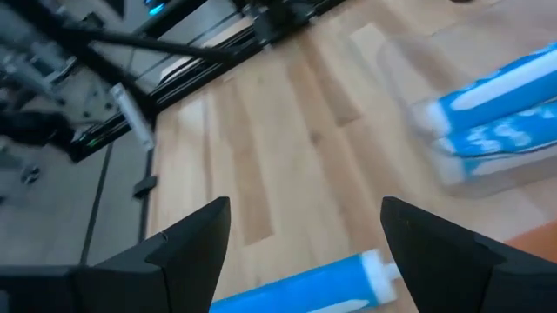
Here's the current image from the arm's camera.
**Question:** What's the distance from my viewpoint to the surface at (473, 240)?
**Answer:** 2.7 in

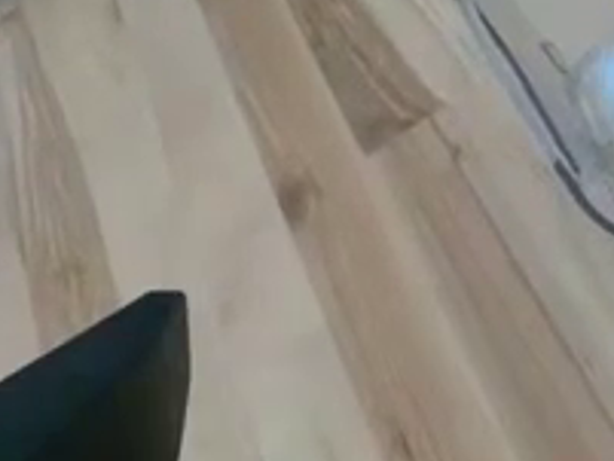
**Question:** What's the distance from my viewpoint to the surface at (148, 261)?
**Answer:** 18.2 in

